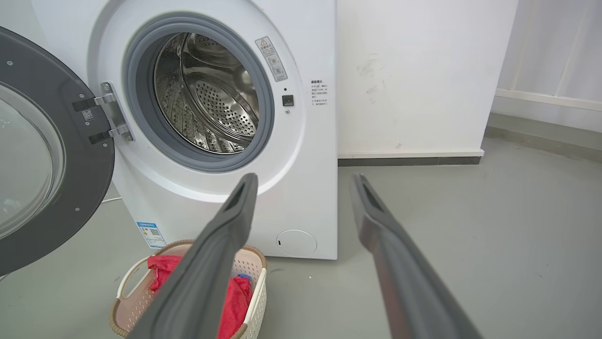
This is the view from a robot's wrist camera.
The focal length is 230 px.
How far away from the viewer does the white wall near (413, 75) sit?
92.2 cm
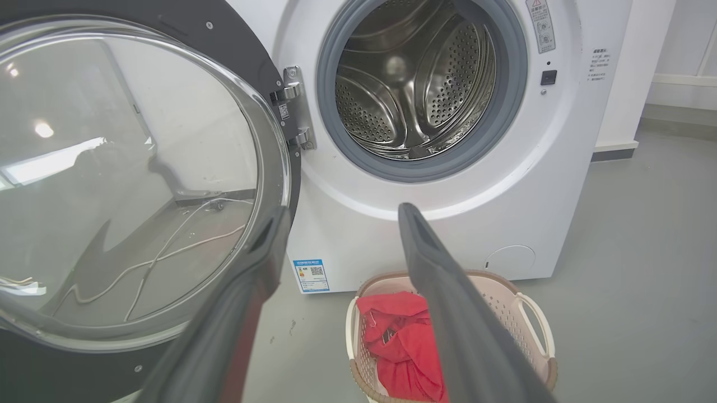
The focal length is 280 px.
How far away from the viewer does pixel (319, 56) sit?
43.3 cm
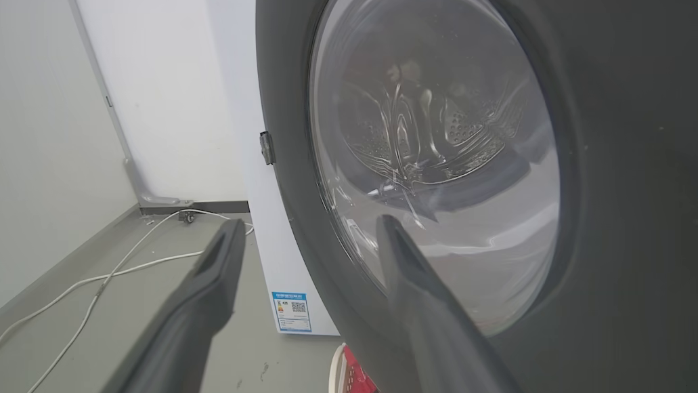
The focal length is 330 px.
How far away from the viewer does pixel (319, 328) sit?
67.0 cm
